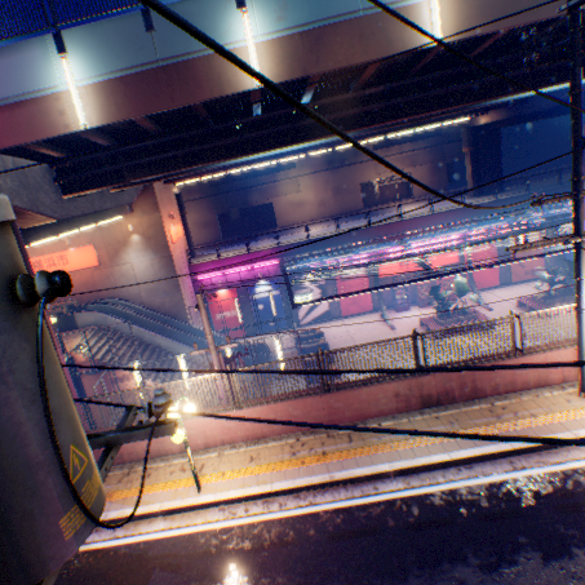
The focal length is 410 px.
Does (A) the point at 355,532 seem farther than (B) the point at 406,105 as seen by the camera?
No

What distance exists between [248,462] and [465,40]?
13612 millimetres

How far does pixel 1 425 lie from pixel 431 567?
27.5ft

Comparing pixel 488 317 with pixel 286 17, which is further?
pixel 488 317

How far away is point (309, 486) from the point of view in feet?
32.3

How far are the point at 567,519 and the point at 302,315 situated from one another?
27.3 meters

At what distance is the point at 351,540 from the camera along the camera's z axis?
8505 millimetres

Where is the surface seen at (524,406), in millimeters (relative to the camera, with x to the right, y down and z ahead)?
(5832, 2867, 11338)

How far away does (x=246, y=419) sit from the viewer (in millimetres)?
3683

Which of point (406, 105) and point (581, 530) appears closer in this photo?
point (581, 530)

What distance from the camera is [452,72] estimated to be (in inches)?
575

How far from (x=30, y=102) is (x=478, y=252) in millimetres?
32939

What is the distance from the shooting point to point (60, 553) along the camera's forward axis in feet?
5.73

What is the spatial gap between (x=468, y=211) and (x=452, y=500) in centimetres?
2923

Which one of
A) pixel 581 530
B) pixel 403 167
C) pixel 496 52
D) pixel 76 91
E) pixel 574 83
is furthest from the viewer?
pixel 403 167

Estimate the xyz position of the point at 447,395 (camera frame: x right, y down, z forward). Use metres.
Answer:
(4.10, 2.76, 11.76)

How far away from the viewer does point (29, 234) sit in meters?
14.4

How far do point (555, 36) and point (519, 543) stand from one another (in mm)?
9928

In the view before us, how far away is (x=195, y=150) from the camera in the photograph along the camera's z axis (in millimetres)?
14451

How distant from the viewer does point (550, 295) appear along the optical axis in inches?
1183

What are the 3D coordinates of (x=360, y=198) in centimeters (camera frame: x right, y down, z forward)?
(847, -1212, 5368)

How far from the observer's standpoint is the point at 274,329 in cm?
3530

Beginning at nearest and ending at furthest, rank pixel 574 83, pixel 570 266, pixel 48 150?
pixel 574 83 → pixel 48 150 → pixel 570 266
